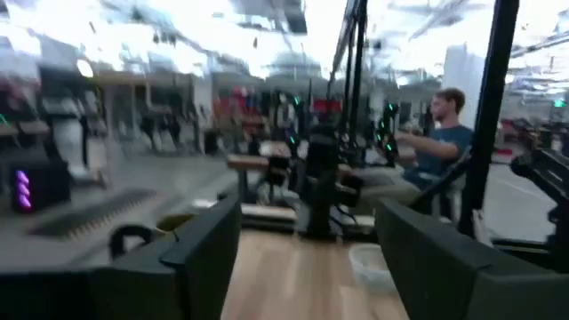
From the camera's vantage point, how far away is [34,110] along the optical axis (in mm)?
3304

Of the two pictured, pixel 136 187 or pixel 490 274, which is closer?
pixel 490 274

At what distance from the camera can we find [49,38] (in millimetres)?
3964

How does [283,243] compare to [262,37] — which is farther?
[262,37]

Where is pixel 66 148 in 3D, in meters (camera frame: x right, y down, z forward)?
(-2.932, -0.192, 3.789)

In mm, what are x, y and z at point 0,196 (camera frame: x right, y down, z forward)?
(-3247, 382, 3238)

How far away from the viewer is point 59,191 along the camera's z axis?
3.18m

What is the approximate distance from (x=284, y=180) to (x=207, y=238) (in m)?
0.52

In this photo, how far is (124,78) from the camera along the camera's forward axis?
4.59 meters

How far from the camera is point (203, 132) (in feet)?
16.44

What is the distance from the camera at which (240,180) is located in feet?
6.13

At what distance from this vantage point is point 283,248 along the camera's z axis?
680mm

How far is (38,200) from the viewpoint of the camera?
2.98 m

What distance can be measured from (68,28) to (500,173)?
6.72m

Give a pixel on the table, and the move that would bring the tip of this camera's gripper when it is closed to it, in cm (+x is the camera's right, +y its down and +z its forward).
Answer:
[280,271], offset (-2.3, 20.3, 47.4)

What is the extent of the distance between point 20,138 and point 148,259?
4290 millimetres

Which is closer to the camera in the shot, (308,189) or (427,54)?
(308,189)

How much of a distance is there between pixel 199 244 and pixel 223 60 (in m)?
5.14
